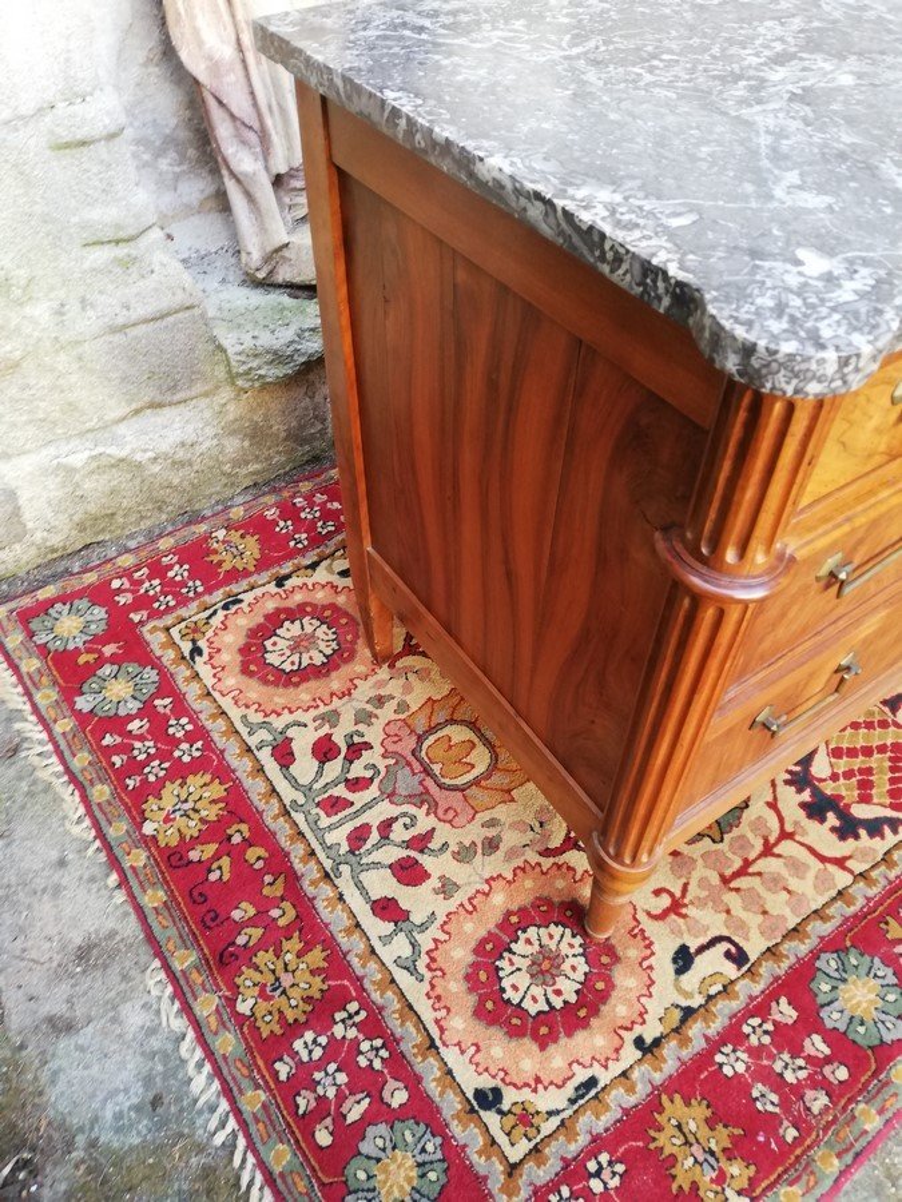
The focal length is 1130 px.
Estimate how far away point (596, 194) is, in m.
0.919
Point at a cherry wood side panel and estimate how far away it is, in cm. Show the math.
Location: (511, 482)
Endpoints: (340, 172), (607, 792)
Span in the image = sqrt((607 - 340)**2 + (792 - 172)**2) = 675 px
Actual span ~ 71.5 cm
Depth = focal length * actual span / span in the image = 1130 * 71.5 / 675 = 119.7 cm
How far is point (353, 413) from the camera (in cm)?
145.0
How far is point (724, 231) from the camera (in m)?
0.882
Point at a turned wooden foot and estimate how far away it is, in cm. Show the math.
Location: (610, 888)
Endpoints: (599, 938), (616, 860)
Span in the image = sqrt((616 - 599)**2 + (938 - 860)**2) = 80 px
Actual span ~ 9.2 cm
Depth = focal length * actual span / span in the image = 1130 * 9.2 / 80 = 129.9 cm
